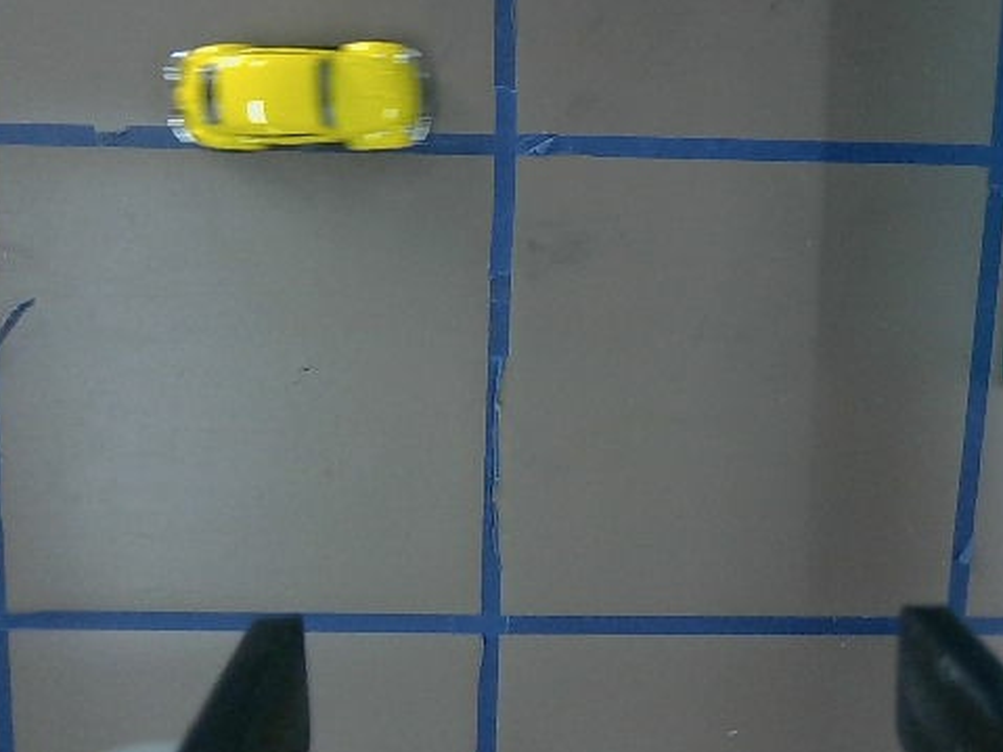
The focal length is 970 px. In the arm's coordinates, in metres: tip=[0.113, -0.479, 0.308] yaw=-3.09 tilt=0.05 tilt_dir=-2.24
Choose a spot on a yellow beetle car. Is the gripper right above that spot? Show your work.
Yellow beetle car: pixel (248, 97)
Going straight down, the gripper lands at: (528, 353)
Gap right in the image ≈ -0.120 m
Gap up in the image ≈ 0.121 m
Image right, in the arm's axes = (cos(yaw), sin(yaw)) = (cos(-3.09), sin(-3.09)) = (-0.999, -0.052)
Image up, in the arm's axes = (-sin(yaw), cos(yaw)) = (0.052, -0.999)
Move = gap right · image right + gap up · image up = -0.120 · (-0.999, -0.052) + 0.121 · (0.052, -0.999) = (0.126, -0.115) m
Goal = tip + move = (0.113, -0.479) + (0.126, -0.115) = (0.239, -0.594) m
Distance to move = √(0.126² + (-0.115)²) = 0.171 m
Lined up (within 0.02 m)? 0.171 ≥ 0.02, so no
